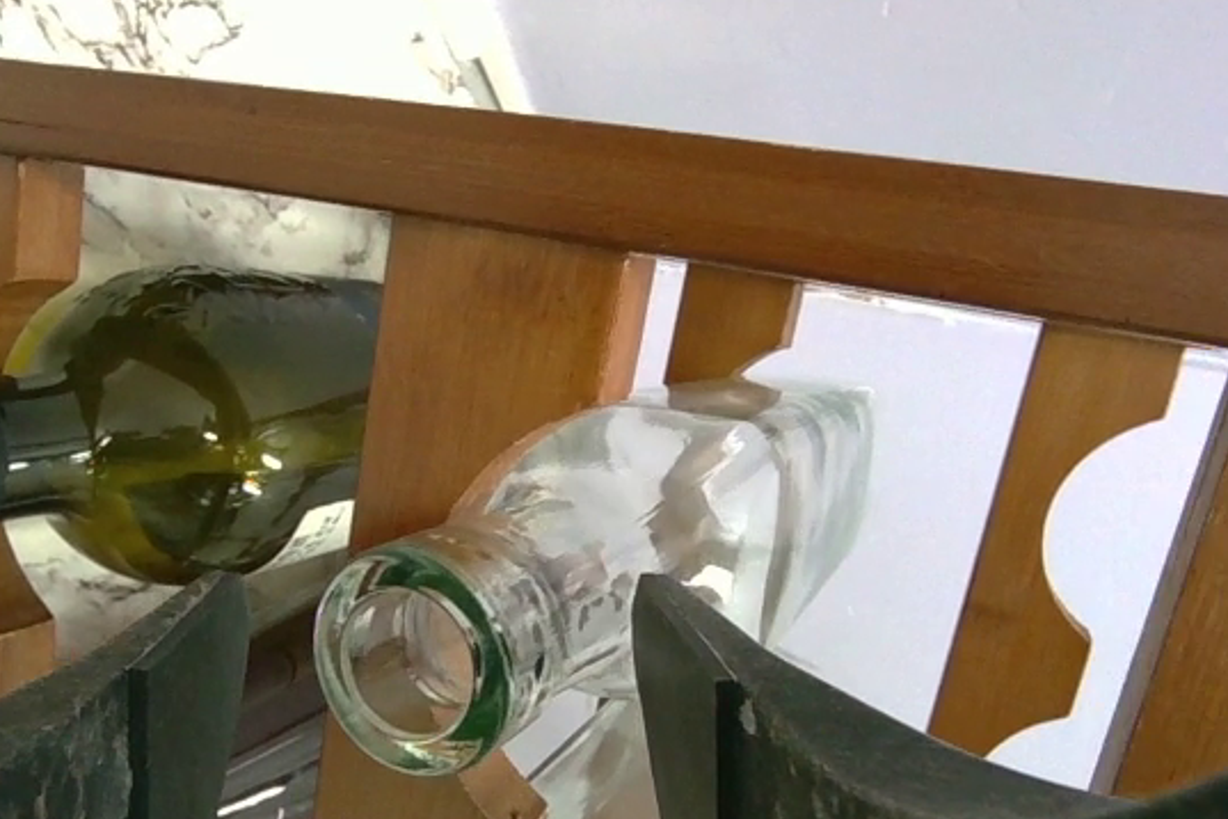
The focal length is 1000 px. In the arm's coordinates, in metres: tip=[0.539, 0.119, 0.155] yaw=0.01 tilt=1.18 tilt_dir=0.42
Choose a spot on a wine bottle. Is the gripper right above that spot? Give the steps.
Wine bottle: at (168, 426)
Going straight down, the gripper lands at: (444, 592)
Error right in the image: about 0.032 m (as if seen from straight overhead; perspective puts the point's pixel left of the landing spot)
Error up in the image: about -0.001 m
Image right, in the arm's axes = (cos(yaw), sin(yaw)) = (cos(0.01), sin(0.01)) = (1.000, 0.010)
Image up, in the arm's axes = (-sin(yaw), cos(yaw)) = (-0.010, 1.000)
Move = error right * image right + error up * image up = 0.032 * (1.000, 0.010) + (-0.001) * (-0.010, 1.000) = (0.032, -0.001) m
Target = tip + move = (0.539, 0.119) + (0.032, -0.001) = (0.571, 0.118) m
Distance to move = sqrt(0.032^2 + (-0.001)^2) = 0.032 m
Lined up (within 0.02 m)? 0.032 >= 0.02, so no
